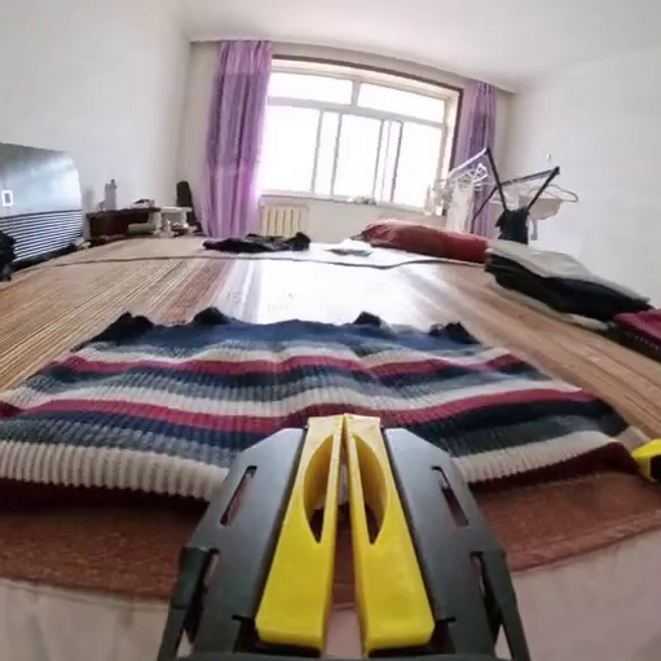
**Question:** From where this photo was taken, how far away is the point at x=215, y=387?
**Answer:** Somewhere near 37.1 cm.

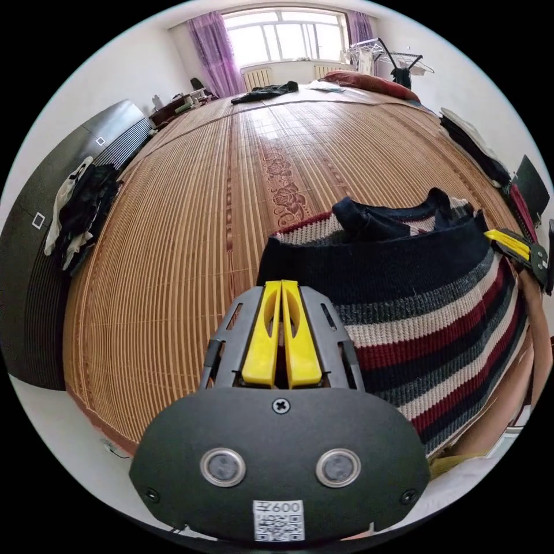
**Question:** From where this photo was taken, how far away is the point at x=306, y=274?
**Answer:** Somewhere near 21.2 cm.

